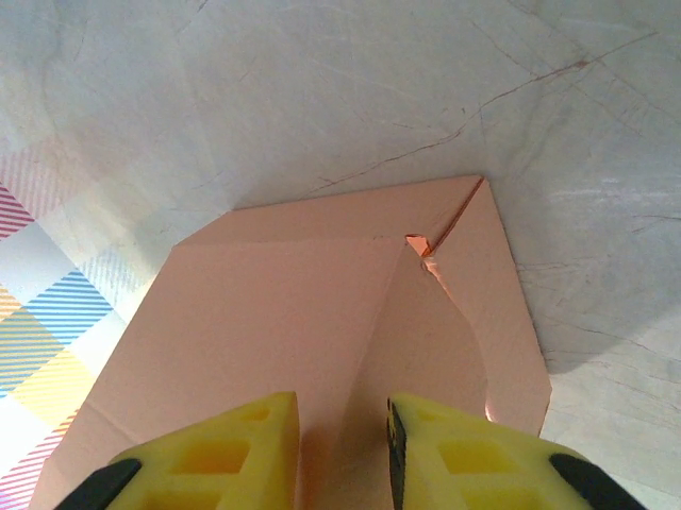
Next: the spot at (459, 418) or the spot at (115, 245), which is closer to the camera? spot at (459, 418)
The spot at (552, 445) — depth? (Unit: inches) Just the number. 2.6
Estimate depth: the spot at (528, 95). (Unit: inches) Just the number. 4.3
For this image, determine the depth of the spot at (669, 271). (Unit: inches) Just the number. 4.6
Which is the more faraway one, the spot at (219, 113) or the spot at (92, 57)? spot at (92, 57)
